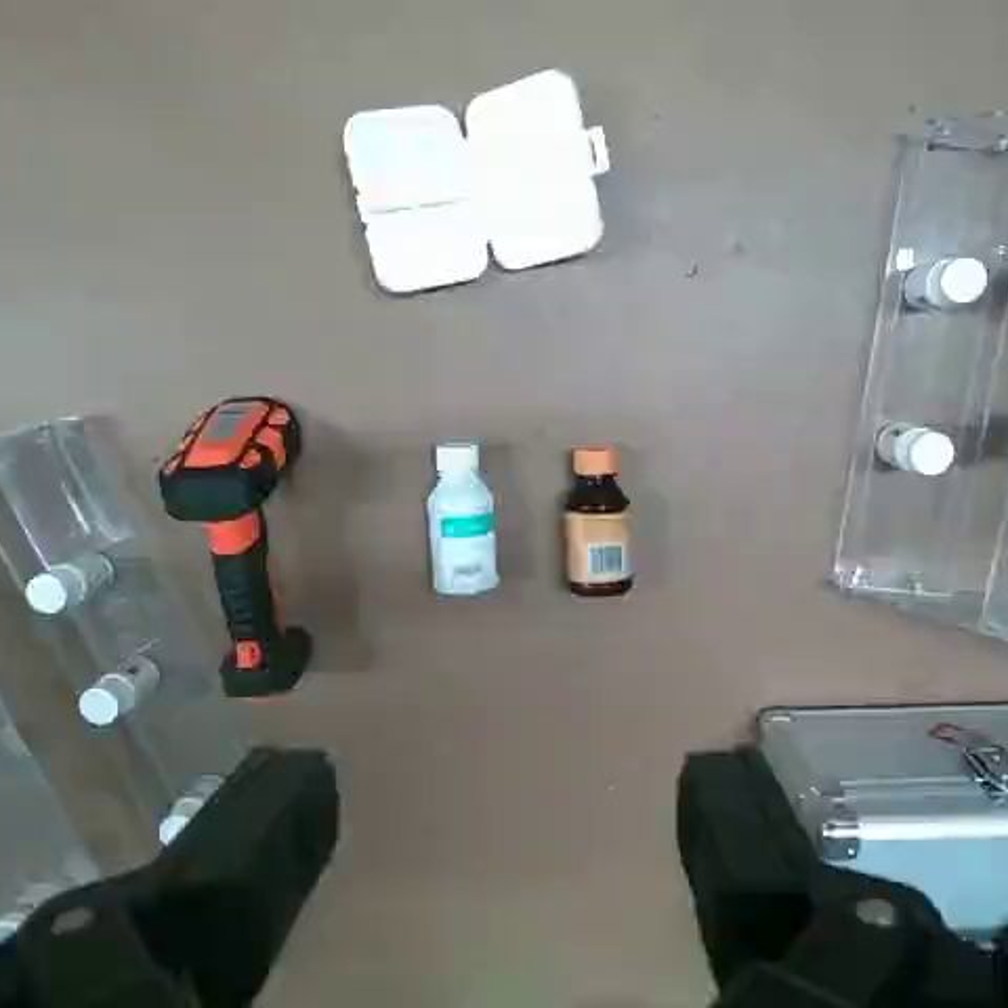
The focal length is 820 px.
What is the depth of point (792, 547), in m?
0.587
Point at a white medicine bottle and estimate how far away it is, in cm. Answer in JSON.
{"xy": [458, 519], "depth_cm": 54.1}
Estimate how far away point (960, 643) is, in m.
0.601
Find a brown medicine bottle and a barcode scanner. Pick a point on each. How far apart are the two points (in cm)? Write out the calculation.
Brown medicine bottle: at (597, 523), depth ≈ 54.3 cm
Barcode scanner: at (238, 536), depth ≈ 50.7 cm
Gap across the image ≈ 22.6 cm
Depth gap = 54.3 - 50.7 = 3.6 cm
Distance = √(gap across the image² + depth gap²) = √(22.6² + 3.6²) = 22.9 cm
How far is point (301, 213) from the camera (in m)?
0.540
